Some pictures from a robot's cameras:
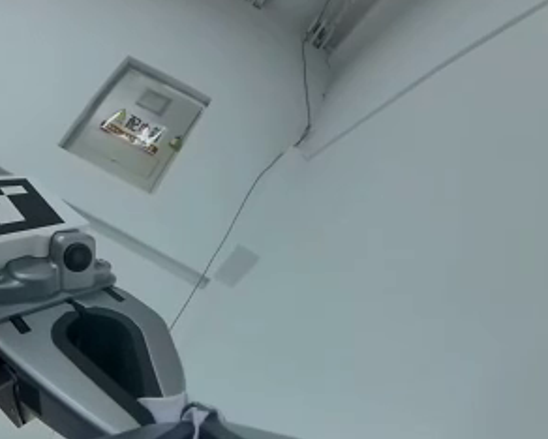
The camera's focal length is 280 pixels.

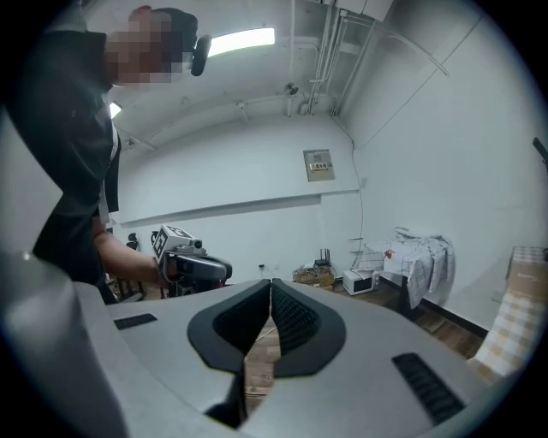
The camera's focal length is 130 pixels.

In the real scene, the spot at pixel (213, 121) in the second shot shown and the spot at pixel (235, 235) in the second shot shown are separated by 221cm, point to point.
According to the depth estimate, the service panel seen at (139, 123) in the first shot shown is 122cm from the camera.
